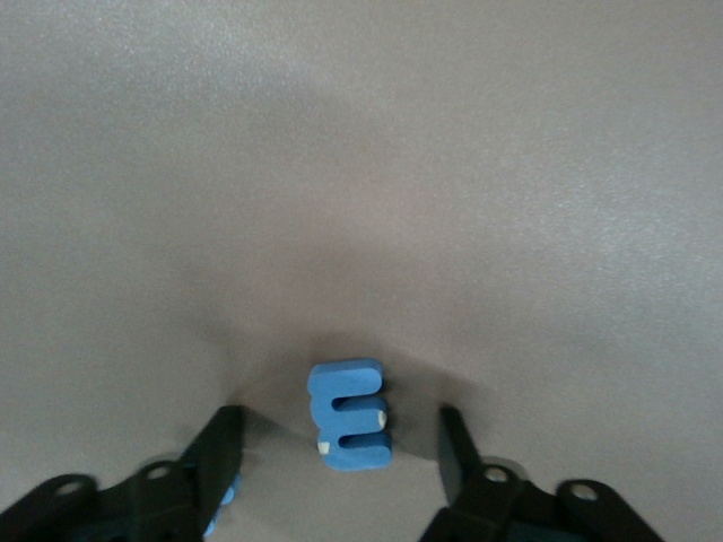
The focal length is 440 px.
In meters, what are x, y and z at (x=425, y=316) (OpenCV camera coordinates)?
(0.019, 0.013, 0.141)

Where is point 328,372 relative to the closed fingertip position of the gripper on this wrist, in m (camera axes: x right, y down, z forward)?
(-0.001, -0.032, -0.025)

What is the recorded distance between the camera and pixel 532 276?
0.137 m

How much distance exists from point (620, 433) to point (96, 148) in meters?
0.193

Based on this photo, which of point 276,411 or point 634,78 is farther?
point 276,411

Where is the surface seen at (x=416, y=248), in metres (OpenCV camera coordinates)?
(0.016, -0.008, 0.136)

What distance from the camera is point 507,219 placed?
13.3cm

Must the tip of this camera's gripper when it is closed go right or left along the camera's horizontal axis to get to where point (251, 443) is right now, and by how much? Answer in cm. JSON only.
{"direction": "left", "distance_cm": 3.0}

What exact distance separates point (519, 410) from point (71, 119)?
169 millimetres

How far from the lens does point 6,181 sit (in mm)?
136

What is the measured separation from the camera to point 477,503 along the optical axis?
3.82 inches

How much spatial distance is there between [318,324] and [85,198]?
83 millimetres

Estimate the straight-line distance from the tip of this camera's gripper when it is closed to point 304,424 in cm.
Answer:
2.0

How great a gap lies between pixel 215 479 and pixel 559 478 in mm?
116

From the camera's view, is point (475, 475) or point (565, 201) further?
point (565, 201)

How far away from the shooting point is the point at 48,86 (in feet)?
0.423

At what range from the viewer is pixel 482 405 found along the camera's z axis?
0.147m

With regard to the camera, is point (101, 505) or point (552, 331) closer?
point (101, 505)

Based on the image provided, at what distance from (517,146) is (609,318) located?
0.063 meters

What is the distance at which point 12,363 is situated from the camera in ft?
0.490

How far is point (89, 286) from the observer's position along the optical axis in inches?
5.61

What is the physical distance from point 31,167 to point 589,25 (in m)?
0.170

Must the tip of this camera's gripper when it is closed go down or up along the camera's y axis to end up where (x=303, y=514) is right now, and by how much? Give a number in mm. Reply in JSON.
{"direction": "down", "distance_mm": 25}

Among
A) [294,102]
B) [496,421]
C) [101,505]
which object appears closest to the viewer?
[101,505]

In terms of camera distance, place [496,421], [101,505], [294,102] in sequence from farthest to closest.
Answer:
[496,421] > [294,102] > [101,505]

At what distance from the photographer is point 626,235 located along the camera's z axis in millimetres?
133

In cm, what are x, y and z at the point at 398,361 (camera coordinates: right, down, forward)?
(1.1, 2.8, 14.5)
